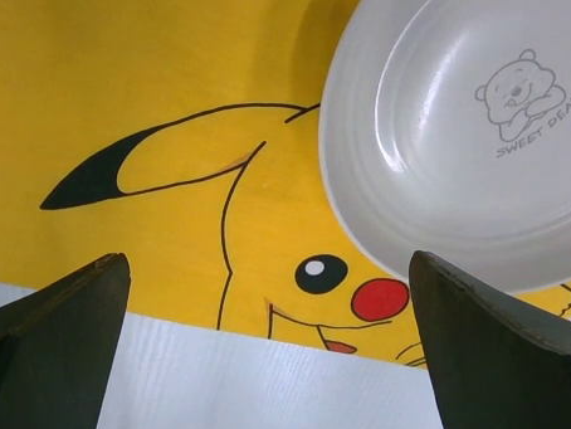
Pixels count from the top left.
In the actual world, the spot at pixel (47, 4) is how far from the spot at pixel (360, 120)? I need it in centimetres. That's roughly 13.6 cm.
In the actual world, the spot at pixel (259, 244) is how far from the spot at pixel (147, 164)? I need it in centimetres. That's roughly 7.3 cm.
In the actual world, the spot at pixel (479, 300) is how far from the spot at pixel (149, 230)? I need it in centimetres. That's roughly 18.4 cm.
